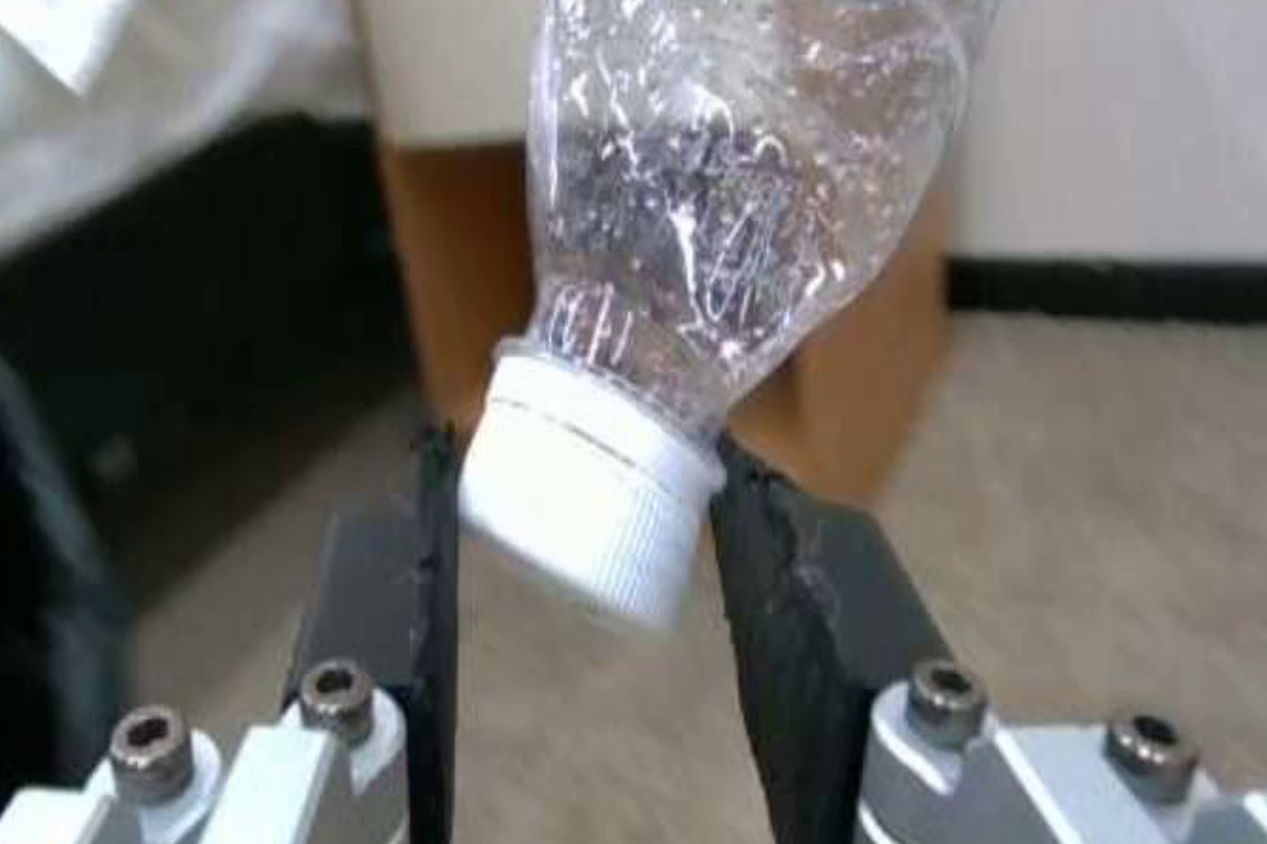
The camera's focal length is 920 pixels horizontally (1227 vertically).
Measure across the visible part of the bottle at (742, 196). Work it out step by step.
Real size: about 5.1 cm
Opposite edges: (529, 134), (895, 241)
Size in pixels = sqrt((895 - 529)^2 + (241 - 134)^2) = 381 px
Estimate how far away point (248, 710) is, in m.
0.788
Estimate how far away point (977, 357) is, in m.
0.899
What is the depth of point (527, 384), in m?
0.117
